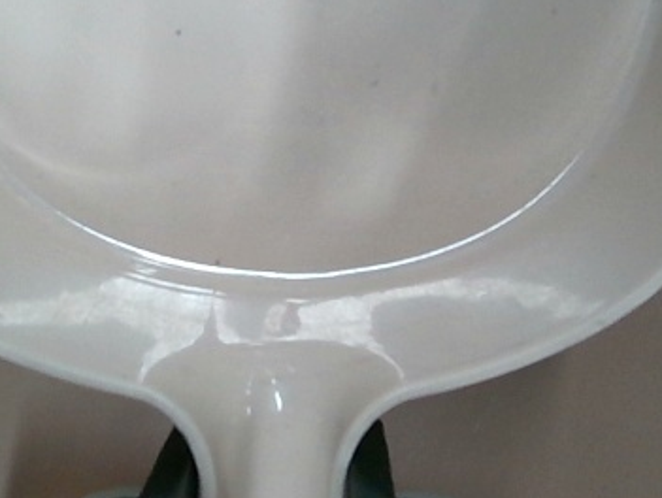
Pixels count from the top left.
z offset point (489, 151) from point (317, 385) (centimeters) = 4.4
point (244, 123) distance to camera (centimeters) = 19.7
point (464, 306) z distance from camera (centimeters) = 17.3
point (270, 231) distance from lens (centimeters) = 19.6
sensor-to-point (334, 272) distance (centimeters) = 19.2
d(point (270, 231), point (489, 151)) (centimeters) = 6.3
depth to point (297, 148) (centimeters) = 19.8
